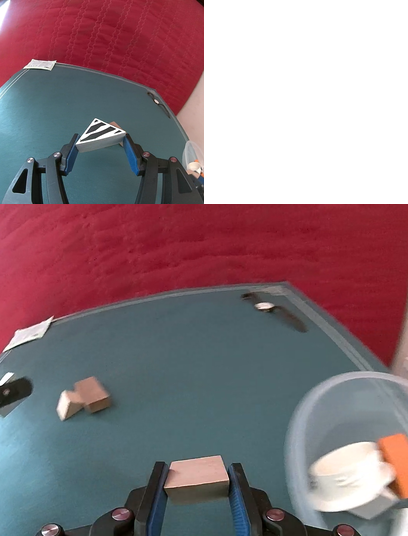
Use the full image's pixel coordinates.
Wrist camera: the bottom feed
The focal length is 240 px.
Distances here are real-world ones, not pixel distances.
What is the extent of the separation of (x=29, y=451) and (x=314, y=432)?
0.987 ft

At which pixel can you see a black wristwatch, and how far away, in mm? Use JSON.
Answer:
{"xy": [273, 310], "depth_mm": 426}

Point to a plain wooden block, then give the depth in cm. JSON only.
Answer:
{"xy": [196, 480], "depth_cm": 9.9}

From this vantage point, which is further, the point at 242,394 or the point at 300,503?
the point at 242,394

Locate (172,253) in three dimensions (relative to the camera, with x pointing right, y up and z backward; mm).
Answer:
(-73, 290, -538)

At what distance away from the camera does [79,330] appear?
46.9 cm

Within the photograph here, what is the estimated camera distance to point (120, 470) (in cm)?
19.0

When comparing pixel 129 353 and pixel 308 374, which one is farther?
pixel 129 353

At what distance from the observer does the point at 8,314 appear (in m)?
0.55

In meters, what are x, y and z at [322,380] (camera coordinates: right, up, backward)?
(0.142, -0.008, -0.264)

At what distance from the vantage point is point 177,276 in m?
0.57

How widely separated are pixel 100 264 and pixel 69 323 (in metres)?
0.17

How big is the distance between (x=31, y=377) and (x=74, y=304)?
0.31 metres

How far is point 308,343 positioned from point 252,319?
4.36 inches

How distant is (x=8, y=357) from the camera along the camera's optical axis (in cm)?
43.8

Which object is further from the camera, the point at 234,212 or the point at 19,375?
the point at 234,212

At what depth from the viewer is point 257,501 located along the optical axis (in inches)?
3.18

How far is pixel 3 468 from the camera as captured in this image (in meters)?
0.19

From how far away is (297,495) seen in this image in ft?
0.42
